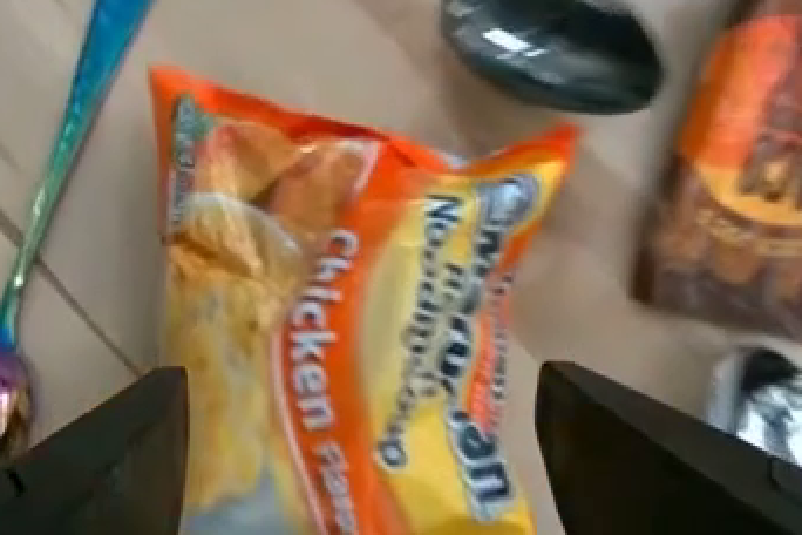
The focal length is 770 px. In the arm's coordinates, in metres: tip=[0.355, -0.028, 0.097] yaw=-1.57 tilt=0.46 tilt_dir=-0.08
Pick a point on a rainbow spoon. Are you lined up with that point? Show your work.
Rainbow spoon: at (19, 282)
Going straight down, the gripper lands at: (346, 390)
Error right in the picture ≈ -0.086 m
Error up in the picture ≈ 0.027 m
Picture right, in the arm's axes = (cos(yaw), sin(yaw)) = (cos(-1.57), sin(-1.57)) = (0.001, -1.000)
Picture up, in the arm's axes = (-sin(yaw), cos(yaw)) = (1.000, 0.001)
Move = error right × picture right + error up × picture up = -0.086 × (0.001, -1.000) + 0.027 × (1.000, 0.001) = (0.027, 0.086) m
New position = tip + move = (0.355, -0.028) + (0.027, 0.086) = (0.382, 0.058) m
Distance to move = √(0.027² + 0.086²) = 0.090 m
Lined up (within 0.02 m)? 0.090 ≥ 0.02, so no
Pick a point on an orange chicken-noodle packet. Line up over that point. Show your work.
Orange chicken-noodle packet: at (348, 362)
Going straight down, the gripper lands at: (346, 390)
Error right in the picture ≈ 0.000 m
Error up in the picture ≈ 0.006 m
Picture right, in the arm's axes = (cos(yaw), sin(yaw)) = (cos(-1.57), sin(-1.57)) = (0.001, -1.000)
Picture up, in the arm's axes = (-sin(yaw), cos(yaw)) = (1.000, 0.001)
Move = error right × picture right + error up × picture up = 0.000 × (0.001, -1.000) + 0.006 × (1.000, 0.001) = (0.006, 0.000) m
New position = tip + move = (0.355, -0.028) + (0.006, 0.000) = (0.361, -0.028) m
Distance to move = √(0.006² + 0.000²) = 0.006 m
Lined up already (within 0.02 m)? 0.006 < 0.02, so yes
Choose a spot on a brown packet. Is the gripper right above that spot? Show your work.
Brown packet: at (793, 120)
Going straight down, the gripper lands at: (346, 390)
Error right in the picture ≈ 0.133 m
Error up in the picture ≈ 0.076 m
Picture right, in the arm's axes = (cos(yaw), sin(yaw)) = (cos(-1.57), sin(-1.57)) = (0.001, -1.000)
Picture up, in the arm's axes = (-sin(yaw), cos(yaw)) = (1.000, 0.001)
Move = error right × picture right + error up × picture up = 0.133 × (0.001, -1.000) + 0.076 × (1.000, 0.001) = (0.076, -0.133) m
New position = tip + move = (0.355, -0.028) + (0.076, -0.133) = (0.431, -0.161) m
Distance to move = √(0.076² + (-0.133)²) = 0.153 m
Lined up (within 0.02 m)? 0.153 ≥ 0.02, so no
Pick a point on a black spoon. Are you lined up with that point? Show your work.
Black spoon: at (547, 43)
Going straight down, the gripper lands at: (346, 390)
Error right in the picture ≈ 0.060 m
Error up in the picture ≈ 0.095 m
Picture right, in the arm's axes = (cos(yaw), sin(yaw)) = (cos(-1.57), sin(-1.57)) = (0.001, -1.000)
Picture up, in the arm's axes = (-sin(yaw), cos(yaw)) = (1.000, 0.001)
Move = error right × picture right + error up × picture up = 0.060 × (0.001, -1.000) + 0.095 × (1.000, 0.001) = (0.095, -0.060) m
New position = tip + move = (0.355, -0.028) + (0.095, -0.060) = (0.450, -0.088) m
Distance to move = √(0.095² + (-0.060)²) = 0.112 m
Lined up (within 0.02 m)? 0.112 ≥ 0.02, so no
